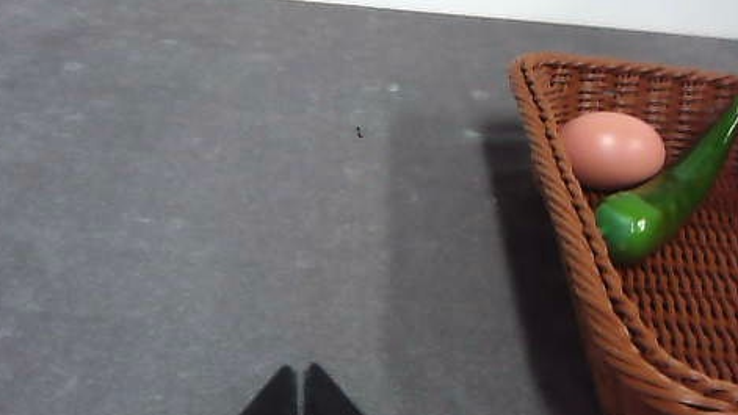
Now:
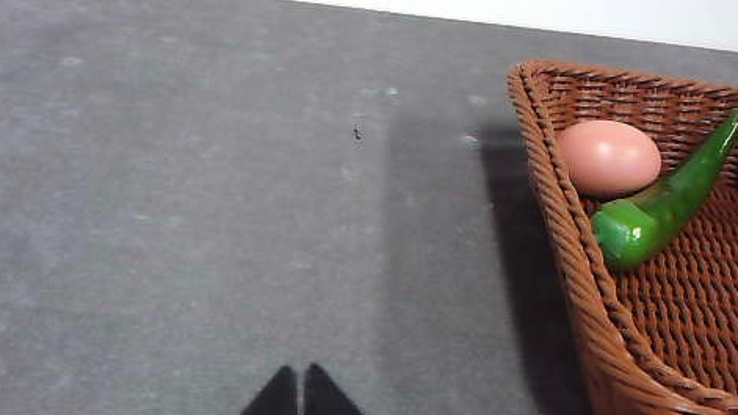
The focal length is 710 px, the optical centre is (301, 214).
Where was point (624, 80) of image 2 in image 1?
[626, 71]
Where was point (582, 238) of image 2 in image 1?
[586, 231]
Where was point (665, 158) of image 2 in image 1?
[668, 149]
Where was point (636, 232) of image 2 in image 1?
[641, 224]
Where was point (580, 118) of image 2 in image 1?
[583, 110]
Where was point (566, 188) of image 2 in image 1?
[569, 181]
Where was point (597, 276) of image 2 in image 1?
[602, 269]
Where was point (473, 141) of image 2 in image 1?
[476, 136]
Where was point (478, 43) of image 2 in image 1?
[479, 38]
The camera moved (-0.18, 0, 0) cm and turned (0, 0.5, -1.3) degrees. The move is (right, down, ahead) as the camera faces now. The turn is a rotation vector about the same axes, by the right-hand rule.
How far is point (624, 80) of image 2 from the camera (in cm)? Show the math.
Same point in image 1: (626, 71)
Lens distortion: small
Without the rotation = (626, 71) rotated by (0, -0.5, 1.3) degrees = (622, 79)
Shift in x = 622 - 624 = -2 px, too small to triangulate
Depth ≈ 44.2 cm
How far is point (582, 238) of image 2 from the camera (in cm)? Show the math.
Same point in image 1: (586, 231)
Lens distortion: small
Without the rotation = (586, 231) rotated by (0, -0.5, 1.3) degrees = (578, 237)
Shift in x = 578 - 582 = -4 px, too small to triangulate
Depth ≈ 27.7 cm
